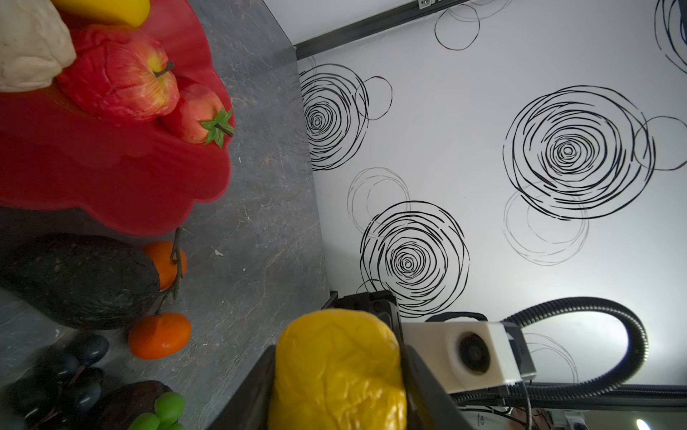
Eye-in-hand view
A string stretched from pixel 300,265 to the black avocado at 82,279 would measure 412 mm.
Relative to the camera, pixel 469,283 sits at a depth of 680 mm.
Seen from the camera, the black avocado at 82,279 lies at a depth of 148 mm.
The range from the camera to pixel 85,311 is 149 mm.
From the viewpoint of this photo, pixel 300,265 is 549 mm away.
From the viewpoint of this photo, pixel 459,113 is 680 mm away.
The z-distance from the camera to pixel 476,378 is 143 mm.
